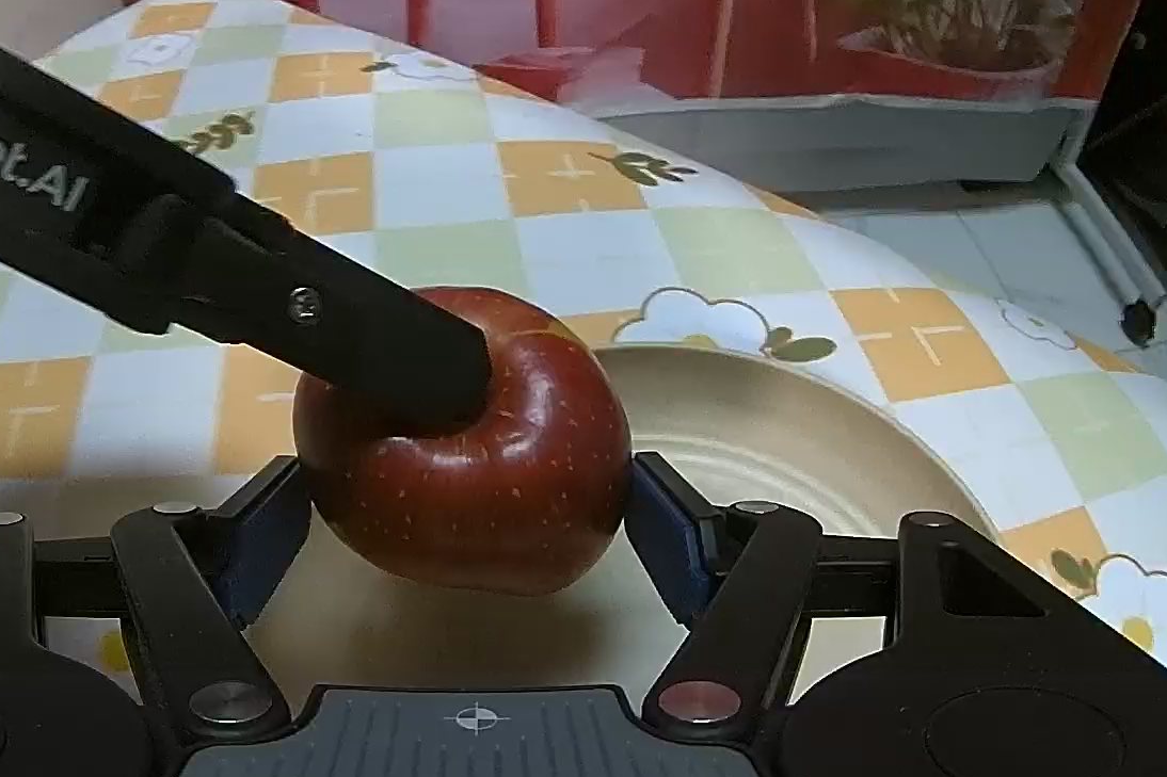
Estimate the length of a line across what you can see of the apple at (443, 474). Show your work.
Actual size ≈ 5.2 cm
Edge pixels: (348, 545), (596, 362)
Apparent size = √((596 - 348)² + (545 - 362)²) = 308 px
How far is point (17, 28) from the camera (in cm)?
104.5
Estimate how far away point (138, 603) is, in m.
0.071
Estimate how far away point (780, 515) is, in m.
0.096
